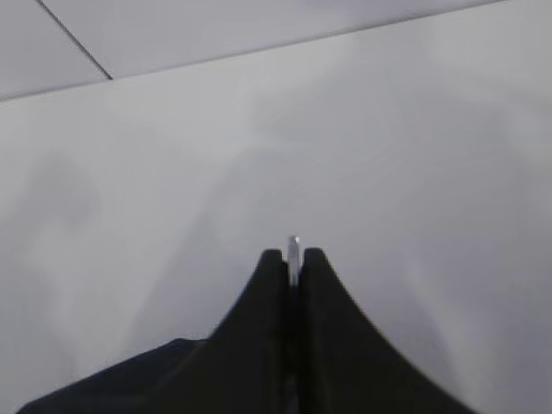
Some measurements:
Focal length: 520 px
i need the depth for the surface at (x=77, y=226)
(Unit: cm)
Roughly 38.6 centimetres from the viewpoint.

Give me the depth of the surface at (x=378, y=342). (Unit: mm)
It's 81 millimetres away.

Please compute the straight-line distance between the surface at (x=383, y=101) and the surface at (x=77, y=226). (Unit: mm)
It's about 234 millimetres.

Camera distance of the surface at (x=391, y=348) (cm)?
Close to 8.1 centimetres.

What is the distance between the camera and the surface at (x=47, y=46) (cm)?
About 40.7 centimetres.

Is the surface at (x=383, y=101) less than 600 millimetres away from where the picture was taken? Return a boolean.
true

